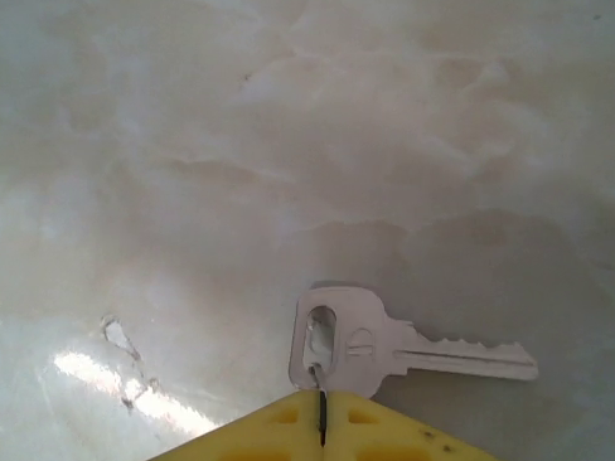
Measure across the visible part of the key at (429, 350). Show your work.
Actual span ≈ 5.4 cm
Opposite edges: (294, 333), (535, 365)
Span in the image = √((535 - 294)² + (365 - 333)²) = 243 px
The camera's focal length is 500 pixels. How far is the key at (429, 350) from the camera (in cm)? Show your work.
Distance from the camera = focal length · actual span / span in the image = 500 · 5.4 / 243 = 11.1 cm
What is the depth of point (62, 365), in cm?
12.4
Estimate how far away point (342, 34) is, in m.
0.114
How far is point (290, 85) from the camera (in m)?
0.116
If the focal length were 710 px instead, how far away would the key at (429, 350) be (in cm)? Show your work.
Distance from the camera = focal length · actual span / span in the image = 710 · 5.4 / 243 = 15.8 cm
